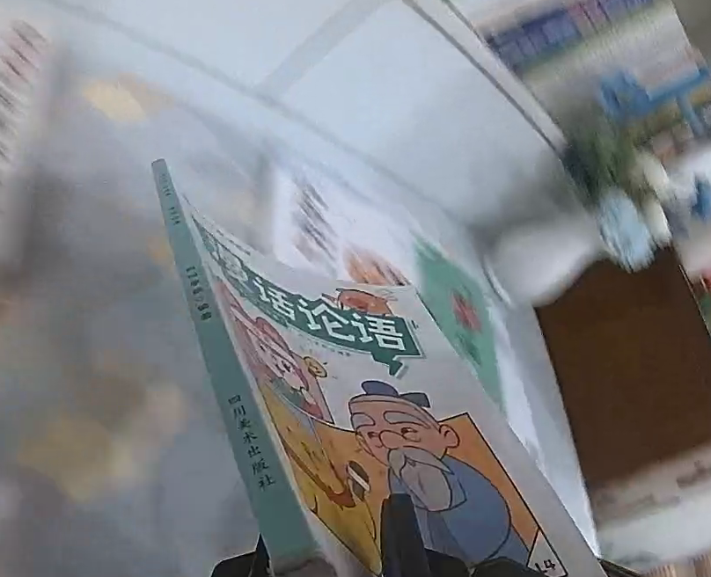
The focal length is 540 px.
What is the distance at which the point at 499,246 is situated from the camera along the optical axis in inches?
28.27

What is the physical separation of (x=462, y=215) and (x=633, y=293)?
26.8cm

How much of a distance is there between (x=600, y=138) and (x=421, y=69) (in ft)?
0.82

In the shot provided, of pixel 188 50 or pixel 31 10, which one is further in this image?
pixel 188 50

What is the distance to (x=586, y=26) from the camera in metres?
0.54

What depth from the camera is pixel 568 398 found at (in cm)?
72.4

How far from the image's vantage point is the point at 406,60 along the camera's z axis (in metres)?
0.51

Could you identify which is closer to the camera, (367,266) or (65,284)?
(65,284)

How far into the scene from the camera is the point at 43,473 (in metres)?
0.20

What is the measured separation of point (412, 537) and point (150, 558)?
0.573 feet

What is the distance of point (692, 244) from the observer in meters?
0.72

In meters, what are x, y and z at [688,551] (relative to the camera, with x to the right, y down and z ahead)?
(1.181, 0.858, 1.461)

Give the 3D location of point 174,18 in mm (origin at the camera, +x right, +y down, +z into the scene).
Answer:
(-154, -244, 418)

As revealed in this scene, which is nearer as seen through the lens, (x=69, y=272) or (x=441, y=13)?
(x=69, y=272)

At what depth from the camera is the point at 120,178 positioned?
32.4 cm

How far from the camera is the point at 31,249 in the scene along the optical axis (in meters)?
0.25

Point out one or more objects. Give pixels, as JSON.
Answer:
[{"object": "thin picture book", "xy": [397, 402]}]

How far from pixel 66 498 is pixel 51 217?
156mm
